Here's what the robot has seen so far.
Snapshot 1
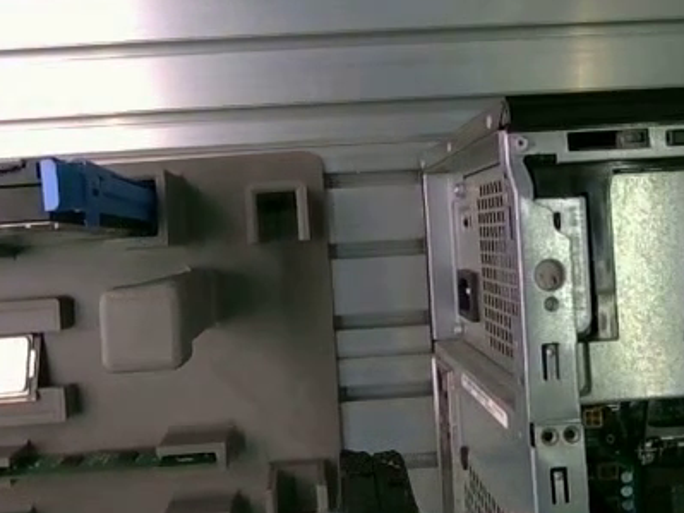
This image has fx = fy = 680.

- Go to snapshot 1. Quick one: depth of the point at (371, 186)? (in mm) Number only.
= 380
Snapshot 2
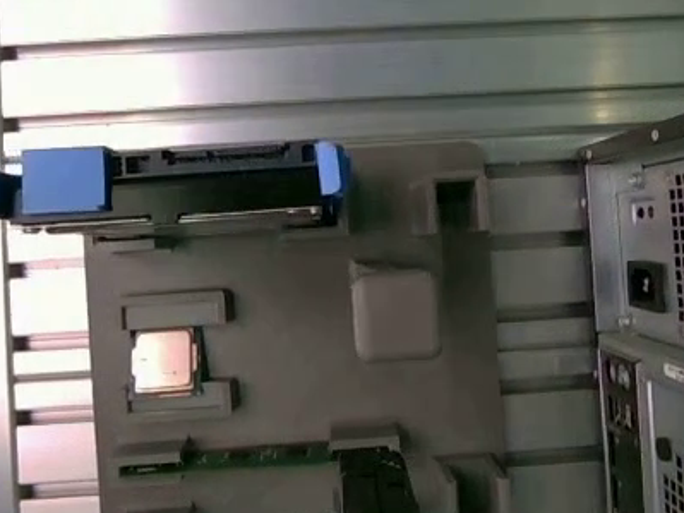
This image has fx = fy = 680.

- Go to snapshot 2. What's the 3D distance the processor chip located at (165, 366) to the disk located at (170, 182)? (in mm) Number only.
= 164
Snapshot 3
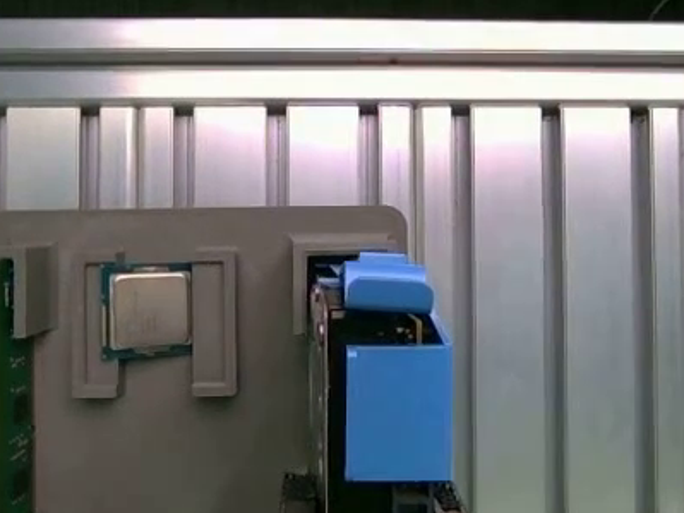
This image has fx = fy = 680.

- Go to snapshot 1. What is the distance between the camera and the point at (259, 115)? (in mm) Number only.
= 376
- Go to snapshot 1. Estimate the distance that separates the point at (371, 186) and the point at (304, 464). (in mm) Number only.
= 156
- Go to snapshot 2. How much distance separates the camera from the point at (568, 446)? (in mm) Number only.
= 381
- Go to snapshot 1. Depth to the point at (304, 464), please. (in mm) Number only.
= 373
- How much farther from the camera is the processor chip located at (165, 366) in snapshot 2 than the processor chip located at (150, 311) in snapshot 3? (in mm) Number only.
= 84
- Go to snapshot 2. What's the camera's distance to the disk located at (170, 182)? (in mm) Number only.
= 216
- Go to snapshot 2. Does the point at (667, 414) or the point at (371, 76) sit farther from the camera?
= point at (371, 76)
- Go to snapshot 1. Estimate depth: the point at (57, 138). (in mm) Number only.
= 372
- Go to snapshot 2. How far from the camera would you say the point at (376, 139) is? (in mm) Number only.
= 372
